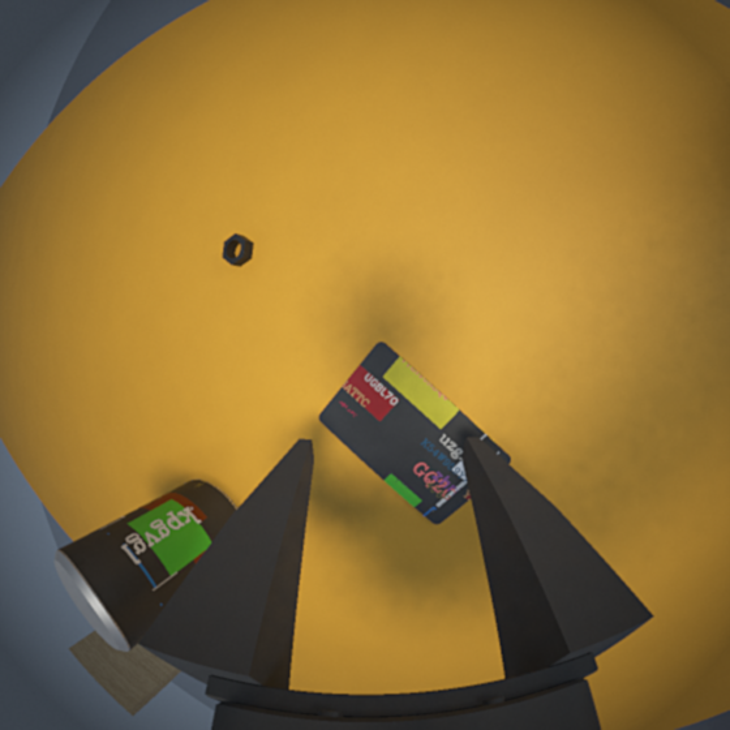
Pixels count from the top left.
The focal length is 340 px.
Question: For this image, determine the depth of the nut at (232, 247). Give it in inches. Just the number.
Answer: 6.9

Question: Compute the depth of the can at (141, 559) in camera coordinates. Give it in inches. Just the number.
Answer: 4.9

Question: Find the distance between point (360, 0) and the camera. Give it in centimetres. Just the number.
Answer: 13.0

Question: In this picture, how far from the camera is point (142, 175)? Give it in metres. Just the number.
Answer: 0.202

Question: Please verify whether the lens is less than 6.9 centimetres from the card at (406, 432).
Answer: No.

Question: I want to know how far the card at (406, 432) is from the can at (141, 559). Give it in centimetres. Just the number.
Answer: 15.4

